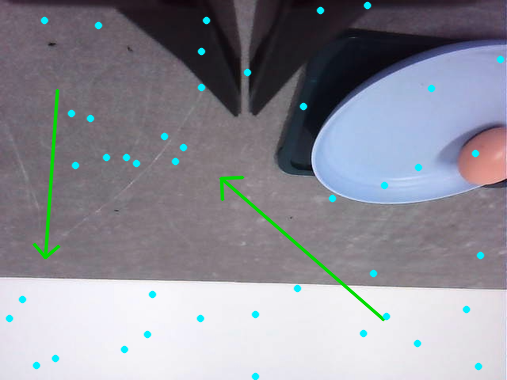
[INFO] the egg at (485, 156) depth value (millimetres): 303
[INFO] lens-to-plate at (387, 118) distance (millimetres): 304
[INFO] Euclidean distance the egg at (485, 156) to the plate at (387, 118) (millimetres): 88
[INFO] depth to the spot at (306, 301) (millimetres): 716
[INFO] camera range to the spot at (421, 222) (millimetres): 492
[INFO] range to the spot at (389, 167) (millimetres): 361
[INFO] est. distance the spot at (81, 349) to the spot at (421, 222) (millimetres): 593
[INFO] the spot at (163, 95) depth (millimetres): 291
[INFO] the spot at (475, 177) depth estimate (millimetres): 320
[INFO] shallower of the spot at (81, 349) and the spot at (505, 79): spot at (505, 79)
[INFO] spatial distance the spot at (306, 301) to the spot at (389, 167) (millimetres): 431
